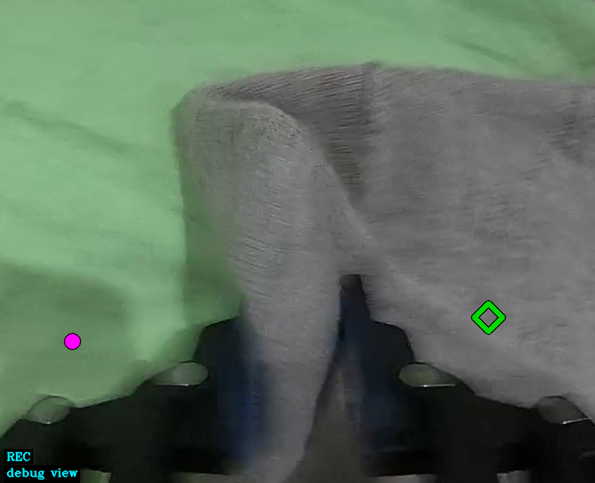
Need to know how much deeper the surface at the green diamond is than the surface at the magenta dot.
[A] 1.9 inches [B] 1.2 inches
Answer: B
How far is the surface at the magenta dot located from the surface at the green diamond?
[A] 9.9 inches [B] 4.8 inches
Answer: B
